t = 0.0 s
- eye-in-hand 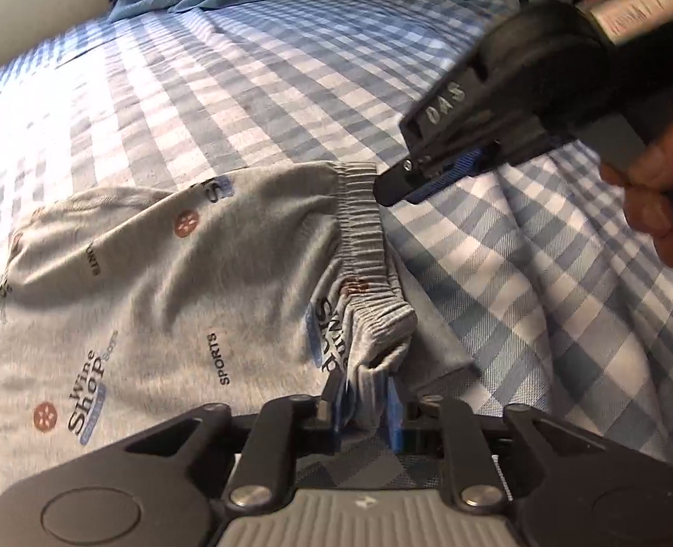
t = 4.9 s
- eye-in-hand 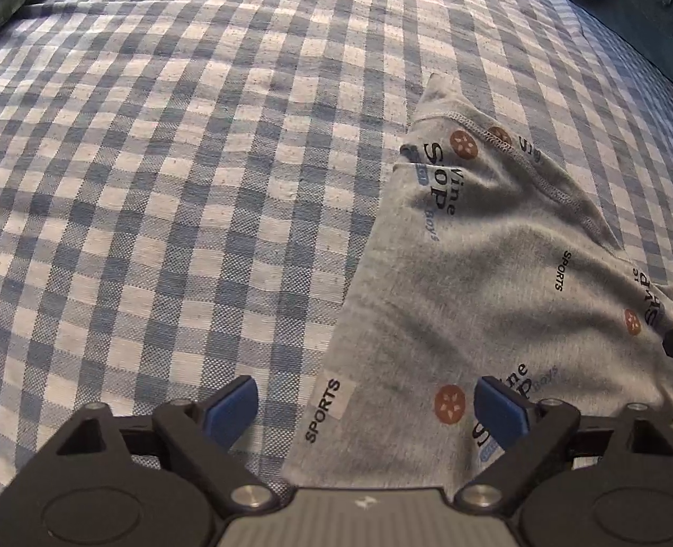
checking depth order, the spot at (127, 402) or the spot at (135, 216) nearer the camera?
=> the spot at (127, 402)
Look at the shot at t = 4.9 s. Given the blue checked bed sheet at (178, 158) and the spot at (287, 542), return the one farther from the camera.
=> the blue checked bed sheet at (178, 158)
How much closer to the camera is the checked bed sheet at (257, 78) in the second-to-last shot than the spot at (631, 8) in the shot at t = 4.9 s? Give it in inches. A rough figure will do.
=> 6 inches
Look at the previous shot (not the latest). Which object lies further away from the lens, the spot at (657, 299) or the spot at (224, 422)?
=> the spot at (657, 299)
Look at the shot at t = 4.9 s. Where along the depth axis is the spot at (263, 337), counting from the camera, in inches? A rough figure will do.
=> 7 inches
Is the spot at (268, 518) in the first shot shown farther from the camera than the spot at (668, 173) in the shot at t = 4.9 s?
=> no
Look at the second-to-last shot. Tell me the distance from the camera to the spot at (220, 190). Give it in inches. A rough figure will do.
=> 8 inches
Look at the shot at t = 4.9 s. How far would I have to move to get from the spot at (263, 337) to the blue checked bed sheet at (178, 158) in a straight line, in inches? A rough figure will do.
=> 4 inches
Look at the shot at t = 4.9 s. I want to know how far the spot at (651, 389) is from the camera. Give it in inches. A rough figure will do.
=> 7 inches
